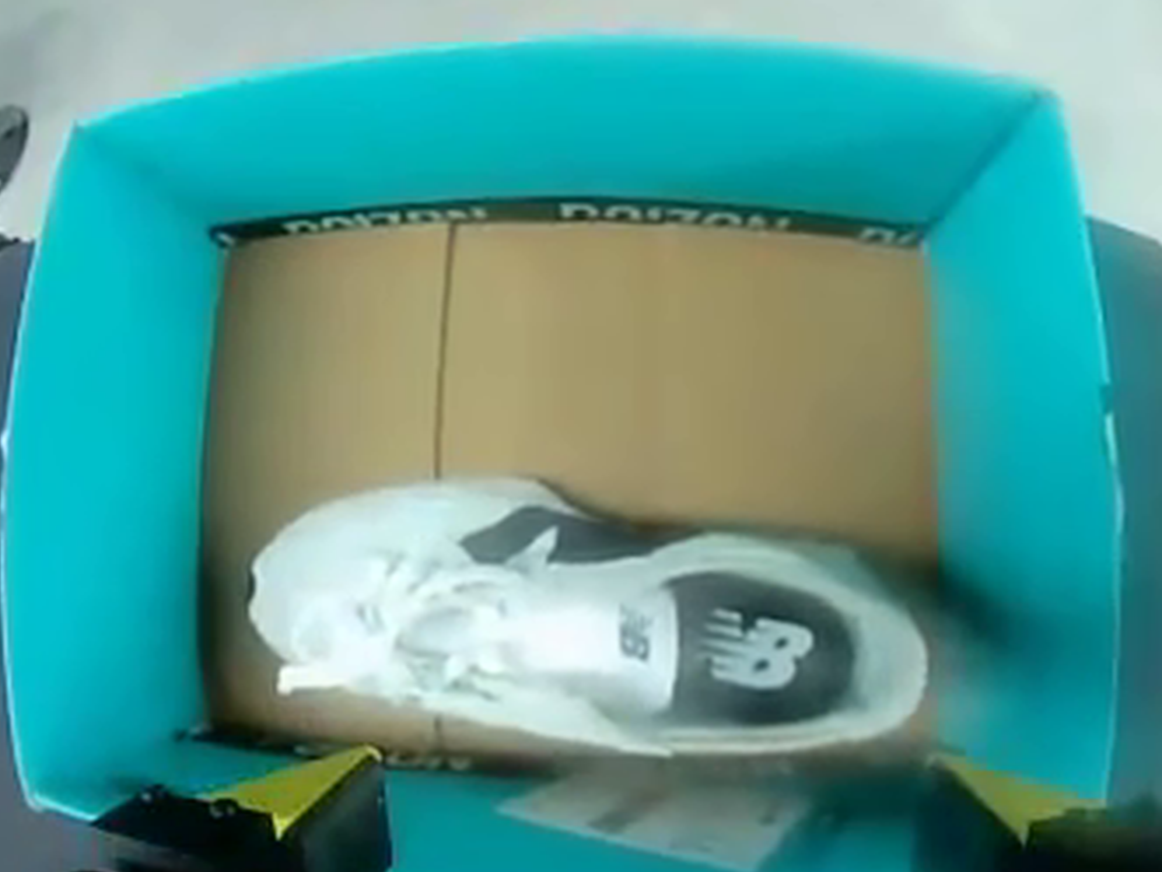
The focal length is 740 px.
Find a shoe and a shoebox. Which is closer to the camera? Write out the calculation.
Shoe: at (470, 597), depth: about 26.2 cm
Shoebox: at (698, 281), depth: about 36.0 cm
Compare the depths: 26.2 < 36.0
Answer: shoe
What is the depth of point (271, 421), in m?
0.351
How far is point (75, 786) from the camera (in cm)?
21.4
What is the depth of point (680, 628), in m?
0.272
